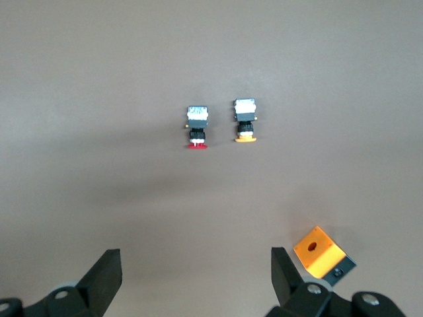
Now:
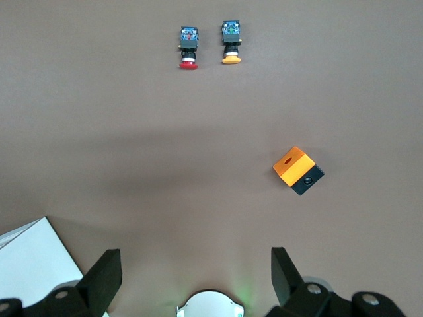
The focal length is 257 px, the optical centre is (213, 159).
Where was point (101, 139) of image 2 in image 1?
[97, 226]
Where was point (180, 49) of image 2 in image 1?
[187, 128]
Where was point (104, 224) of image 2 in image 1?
out of view
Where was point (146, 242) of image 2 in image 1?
out of view
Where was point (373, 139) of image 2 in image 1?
[403, 215]
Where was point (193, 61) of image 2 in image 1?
[203, 141]
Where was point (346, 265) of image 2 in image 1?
out of view
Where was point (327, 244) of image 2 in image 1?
out of view
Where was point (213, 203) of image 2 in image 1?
[226, 290]
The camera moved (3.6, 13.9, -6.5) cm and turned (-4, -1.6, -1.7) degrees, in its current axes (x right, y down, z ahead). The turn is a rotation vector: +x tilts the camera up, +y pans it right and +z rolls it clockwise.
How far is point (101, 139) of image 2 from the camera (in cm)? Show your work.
Match in image 1: (97, 226)
Lens distortion: small
Without the rotation = (97, 226) rotated by (4, 1.6, 1.7) degrees = (106, 203)
Disparity in y = 203 − 139 = 64 px
Pixels from centre = 203 − 159 = 44 px
Depth = (focal length × move down − pixels from centre × move ahead) / disparity = (257 × 13.9 − 44 × (-6.5)) / 64 = (3572.3 − (-286)) / 64 = 3858.3 / 64 = 60.3 cm
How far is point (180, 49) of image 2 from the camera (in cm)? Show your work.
Match in image 1: (187, 128)
Lens distortion: small
Without the rotation = (187, 128) rotated by (4, 1.6, 1.7) degrees = (195, 109)
Disparity in y = 109 − 49 = 60 px
Pixels from centre = 109 − 159 = -50 px
Depth = (focal length × move down − pixels from centre × move ahead) / disparity = (257 × 13.9 − (-50) × (-6.5)) / 60 = (3572.3 − 325) / 60 = 3247.3 / 60 = 54.1 cm
